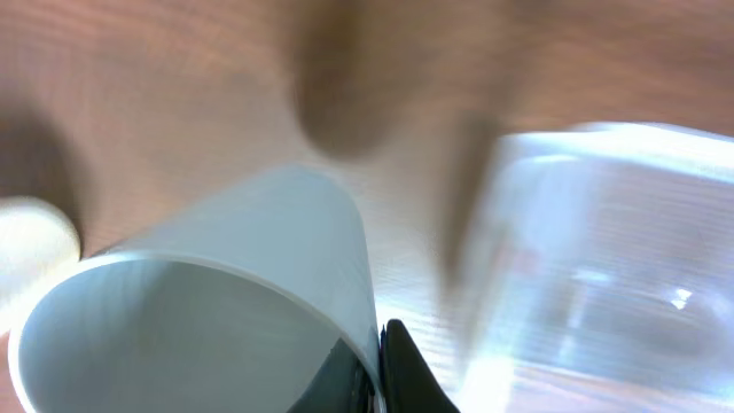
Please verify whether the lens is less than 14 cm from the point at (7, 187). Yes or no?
no
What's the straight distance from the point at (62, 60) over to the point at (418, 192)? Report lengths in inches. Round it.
9 in
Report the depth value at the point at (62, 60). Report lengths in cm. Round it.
22 cm
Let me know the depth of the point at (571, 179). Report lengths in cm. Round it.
24 cm
